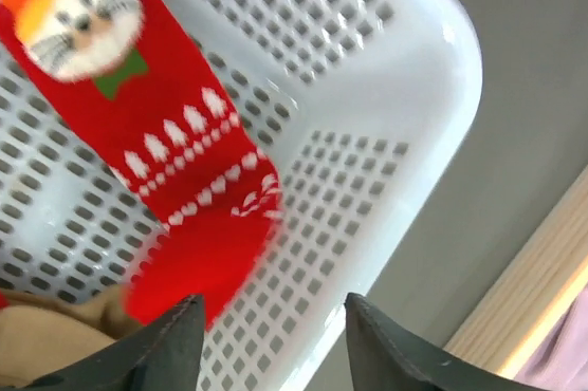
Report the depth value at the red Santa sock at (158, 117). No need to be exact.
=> 22 cm.
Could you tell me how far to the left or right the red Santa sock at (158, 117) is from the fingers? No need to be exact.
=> Left by 6 cm.
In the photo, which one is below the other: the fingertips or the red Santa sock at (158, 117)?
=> The fingertips.
